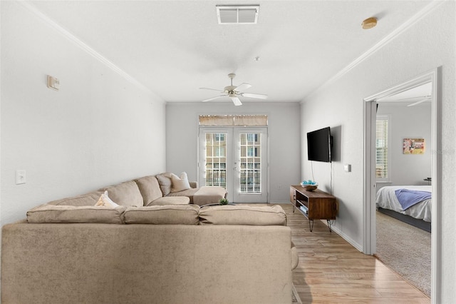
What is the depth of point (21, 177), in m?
1.96
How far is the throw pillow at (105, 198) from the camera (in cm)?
235.2
